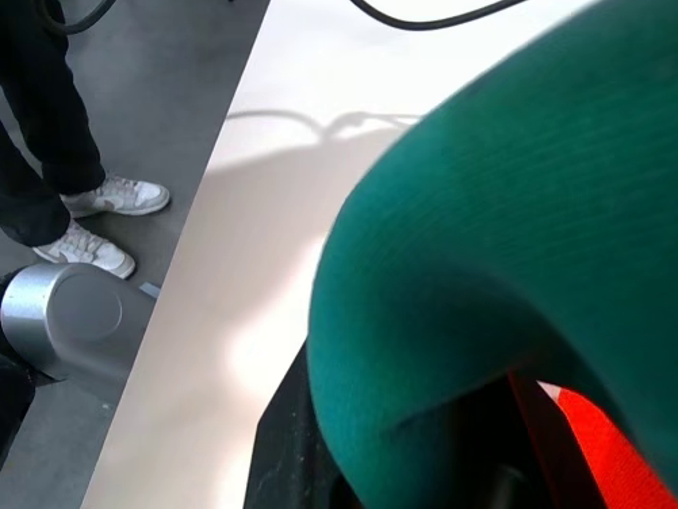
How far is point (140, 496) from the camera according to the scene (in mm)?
227

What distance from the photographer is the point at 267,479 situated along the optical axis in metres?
0.063

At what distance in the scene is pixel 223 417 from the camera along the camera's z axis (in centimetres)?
24.6

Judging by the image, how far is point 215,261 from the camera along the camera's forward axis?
0.966 ft

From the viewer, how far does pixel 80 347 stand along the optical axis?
36.6 centimetres

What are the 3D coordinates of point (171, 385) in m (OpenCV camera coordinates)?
(-0.081, 0.063, 0.260)

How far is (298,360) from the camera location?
74mm

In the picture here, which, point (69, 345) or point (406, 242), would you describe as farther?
point (69, 345)

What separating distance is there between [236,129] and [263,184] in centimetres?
5.8

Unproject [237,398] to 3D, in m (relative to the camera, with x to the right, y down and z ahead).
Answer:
(-0.048, 0.068, 0.251)

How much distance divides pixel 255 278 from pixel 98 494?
0.122m

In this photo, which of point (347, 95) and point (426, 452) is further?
point (347, 95)

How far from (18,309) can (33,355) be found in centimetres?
3.2

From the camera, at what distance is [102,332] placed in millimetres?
382

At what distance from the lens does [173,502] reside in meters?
0.225

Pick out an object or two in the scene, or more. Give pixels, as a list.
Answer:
- teal strap (559, 240)

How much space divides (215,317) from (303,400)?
21.9 centimetres

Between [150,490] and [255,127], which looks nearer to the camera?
[150,490]
